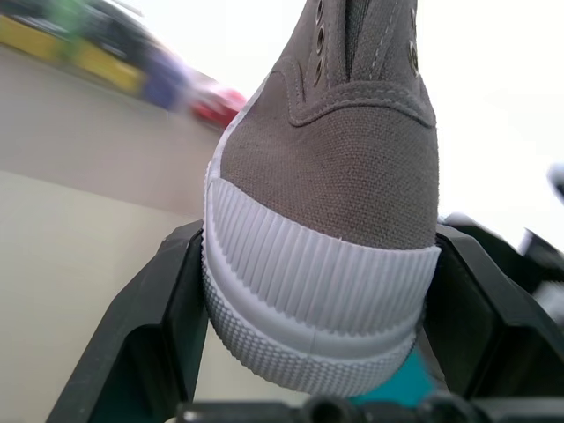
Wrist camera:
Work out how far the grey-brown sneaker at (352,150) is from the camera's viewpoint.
The camera is 68 mm from the grey-brown sneaker at (352,150).
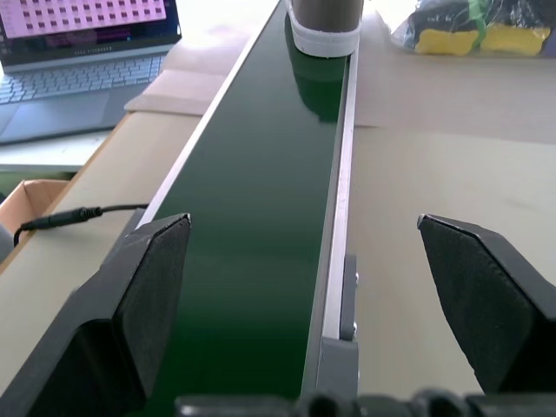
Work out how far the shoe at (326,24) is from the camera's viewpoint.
The camera is 264 mm from the shoe at (326,24).
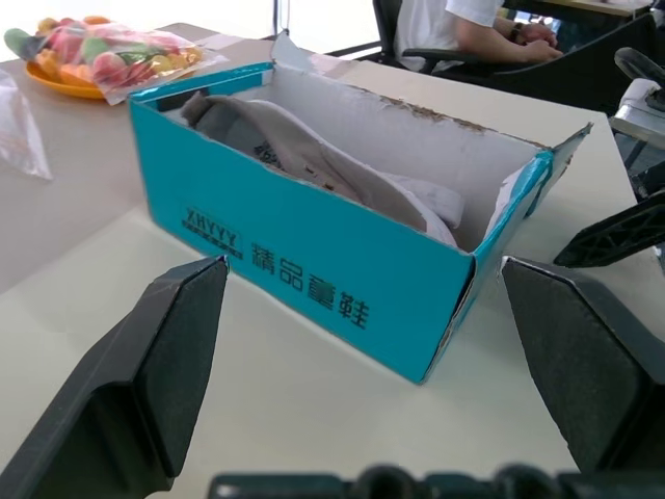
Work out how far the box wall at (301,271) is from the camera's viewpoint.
The camera is 218 mm from the box wall at (301,271).
